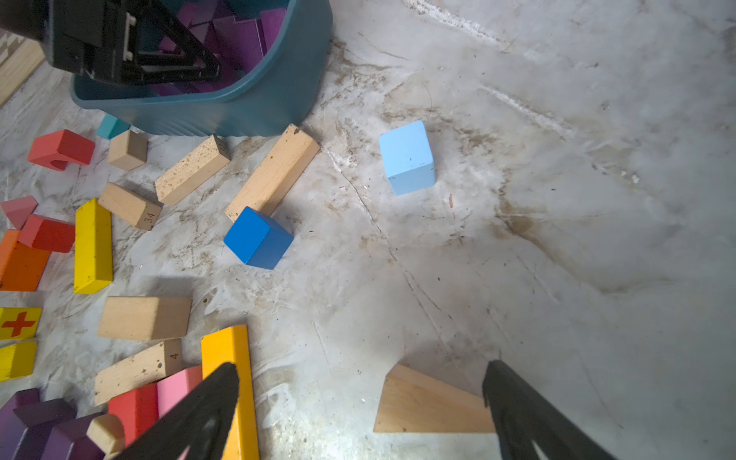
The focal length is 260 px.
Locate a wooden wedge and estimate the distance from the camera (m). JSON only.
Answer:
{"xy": [429, 406], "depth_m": 0.122}

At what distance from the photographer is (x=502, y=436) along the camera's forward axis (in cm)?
8.5

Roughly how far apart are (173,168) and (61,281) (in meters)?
0.18

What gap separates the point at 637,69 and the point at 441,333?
0.632ft

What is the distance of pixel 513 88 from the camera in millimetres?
178

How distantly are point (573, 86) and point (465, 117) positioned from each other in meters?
0.07

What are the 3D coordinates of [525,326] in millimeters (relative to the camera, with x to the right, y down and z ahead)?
(90, 50, 143)

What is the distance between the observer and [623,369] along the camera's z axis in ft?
0.41

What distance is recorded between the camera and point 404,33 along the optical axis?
0.22 meters

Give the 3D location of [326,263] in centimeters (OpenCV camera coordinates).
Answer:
(-2.7, 2.4, 18.9)

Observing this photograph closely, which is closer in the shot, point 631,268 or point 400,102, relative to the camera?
point 631,268

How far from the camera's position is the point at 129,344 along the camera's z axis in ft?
0.75

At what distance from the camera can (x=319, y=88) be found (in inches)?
9.18

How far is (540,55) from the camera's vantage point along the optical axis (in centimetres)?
17.8

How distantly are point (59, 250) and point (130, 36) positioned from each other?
24.9 centimetres

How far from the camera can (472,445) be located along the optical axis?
0.447 feet

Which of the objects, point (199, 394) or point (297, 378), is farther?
point (297, 378)

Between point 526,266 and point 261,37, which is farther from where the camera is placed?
point 261,37
